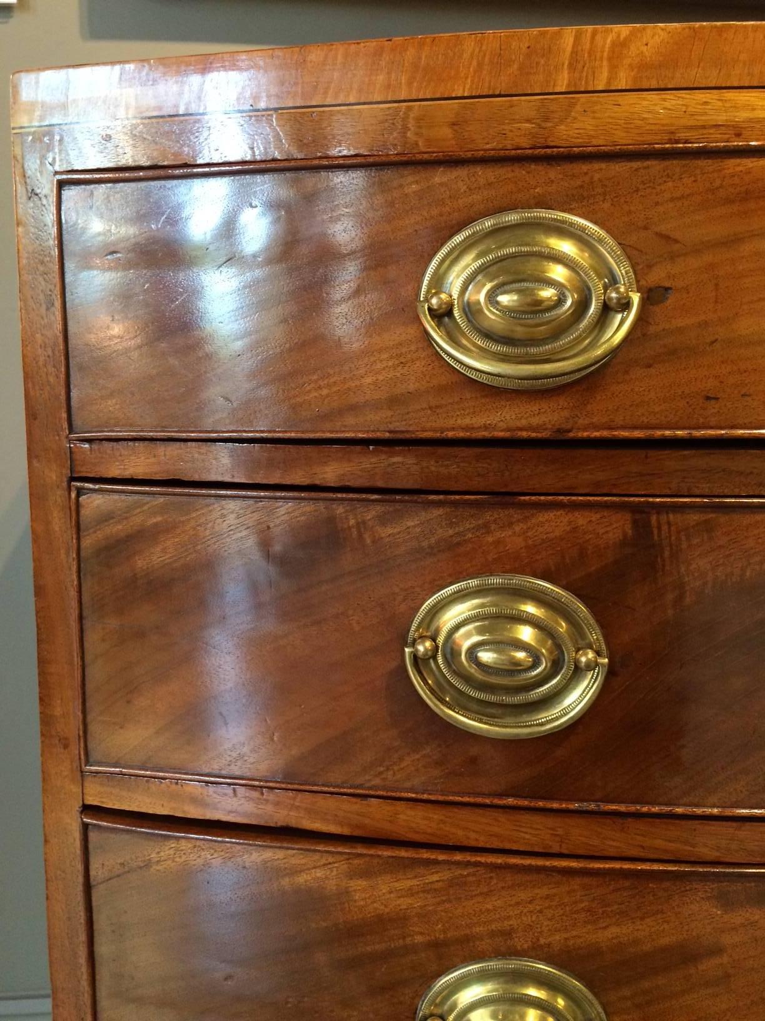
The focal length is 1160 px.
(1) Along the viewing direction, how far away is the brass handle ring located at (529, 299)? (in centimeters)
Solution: 45.4 cm
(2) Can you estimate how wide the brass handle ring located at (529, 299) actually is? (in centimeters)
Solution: 8.8 cm
